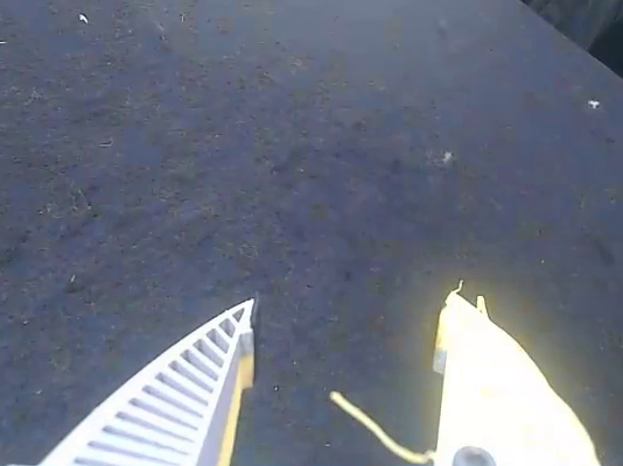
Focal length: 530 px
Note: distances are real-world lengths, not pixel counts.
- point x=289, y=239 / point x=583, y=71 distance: 27 centimetres
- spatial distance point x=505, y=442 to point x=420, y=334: 15 centimetres
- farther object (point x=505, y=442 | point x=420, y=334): point x=420, y=334
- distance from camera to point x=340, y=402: 20 centimetres
